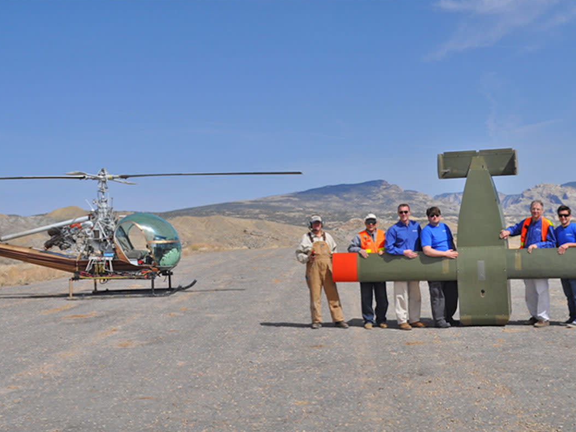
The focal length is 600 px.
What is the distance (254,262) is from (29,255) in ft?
44.9

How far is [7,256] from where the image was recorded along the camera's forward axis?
70.0 ft

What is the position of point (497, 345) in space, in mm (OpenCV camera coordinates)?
(3433, 2116, 9661)

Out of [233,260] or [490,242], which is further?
[233,260]

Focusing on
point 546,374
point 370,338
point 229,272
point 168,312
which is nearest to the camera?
point 546,374

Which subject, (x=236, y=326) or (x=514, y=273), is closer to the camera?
(x=514, y=273)

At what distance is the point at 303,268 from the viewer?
89.4 ft

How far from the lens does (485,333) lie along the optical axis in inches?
415

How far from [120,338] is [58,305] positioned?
21.4ft

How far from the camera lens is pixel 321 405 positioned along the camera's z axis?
7557mm

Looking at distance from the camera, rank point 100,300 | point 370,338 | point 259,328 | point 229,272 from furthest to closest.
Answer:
point 229,272 → point 100,300 → point 259,328 → point 370,338

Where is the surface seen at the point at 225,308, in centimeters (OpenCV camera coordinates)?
(-162, 239, 1573)

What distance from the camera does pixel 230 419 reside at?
732 centimetres

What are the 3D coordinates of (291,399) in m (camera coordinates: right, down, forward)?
(0.05, 2.38, 7.83)

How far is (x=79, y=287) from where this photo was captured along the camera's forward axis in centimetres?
2421

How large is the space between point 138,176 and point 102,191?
1.49m

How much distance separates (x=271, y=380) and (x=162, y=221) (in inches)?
458

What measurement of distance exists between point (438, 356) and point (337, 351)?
5.38 feet

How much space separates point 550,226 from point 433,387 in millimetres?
3217

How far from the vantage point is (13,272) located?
33.2 meters

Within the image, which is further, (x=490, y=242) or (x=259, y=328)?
(x=259, y=328)

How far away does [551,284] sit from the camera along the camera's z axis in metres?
20.7

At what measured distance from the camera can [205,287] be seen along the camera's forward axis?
21.0 meters
